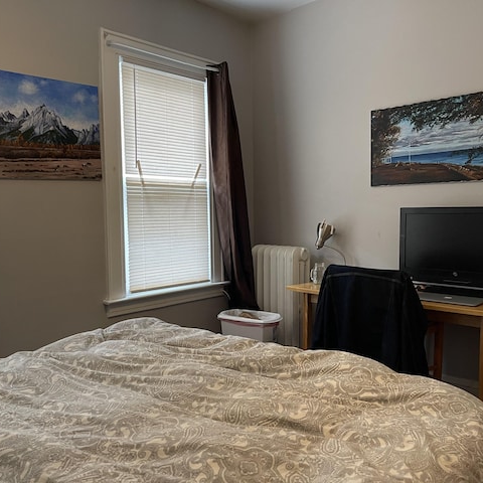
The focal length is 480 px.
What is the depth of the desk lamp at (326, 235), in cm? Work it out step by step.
Edge pixels: (328, 223), (344, 264)
Physical size ≈ 31.3 cm
Size in the image = √((344 - 328)² + (264 - 223)²) = 44 px
Distance from the camera = focal length × physical size / size in the image = 480 × 31.3 / 44 = 341.5 cm
